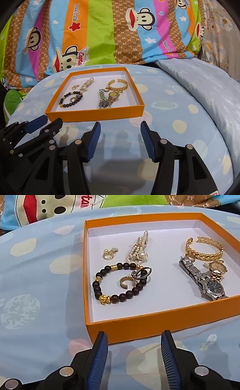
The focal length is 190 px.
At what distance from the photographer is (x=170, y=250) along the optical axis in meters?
0.259

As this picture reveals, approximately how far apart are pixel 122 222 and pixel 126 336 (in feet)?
0.676

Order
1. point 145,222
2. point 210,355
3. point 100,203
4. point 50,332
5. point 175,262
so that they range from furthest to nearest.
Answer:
point 100,203 > point 145,222 > point 175,262 > point 50,332 > point 210,355

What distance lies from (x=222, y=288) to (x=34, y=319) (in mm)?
202

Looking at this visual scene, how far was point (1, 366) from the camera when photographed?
141 millimetres

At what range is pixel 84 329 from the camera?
0.560 feet

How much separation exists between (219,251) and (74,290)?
0.213 meters

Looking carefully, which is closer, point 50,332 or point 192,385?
point 192,385

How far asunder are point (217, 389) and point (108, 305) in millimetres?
140

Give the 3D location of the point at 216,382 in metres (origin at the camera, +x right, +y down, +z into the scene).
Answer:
(0.039, 0.038, 0.065)

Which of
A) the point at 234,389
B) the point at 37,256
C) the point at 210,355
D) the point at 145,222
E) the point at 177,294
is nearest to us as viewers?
the point at 234,389

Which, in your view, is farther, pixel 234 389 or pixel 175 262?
pixel 175 262

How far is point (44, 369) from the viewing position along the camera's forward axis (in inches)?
5.57

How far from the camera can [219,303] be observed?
14.4 cm

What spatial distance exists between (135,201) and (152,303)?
28.5 centimetres

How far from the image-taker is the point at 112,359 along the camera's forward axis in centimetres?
14.6

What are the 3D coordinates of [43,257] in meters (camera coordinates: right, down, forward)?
(-0.113, -0.051, 0.261)

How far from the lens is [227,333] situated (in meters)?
0.151

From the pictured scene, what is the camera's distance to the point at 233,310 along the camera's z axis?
0.156 m

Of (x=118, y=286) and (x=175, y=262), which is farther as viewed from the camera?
(x=175, y=262)

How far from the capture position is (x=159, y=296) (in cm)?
19.5

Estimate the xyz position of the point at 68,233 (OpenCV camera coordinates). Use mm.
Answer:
(-89, -102, 309)

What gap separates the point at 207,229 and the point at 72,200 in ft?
0.970
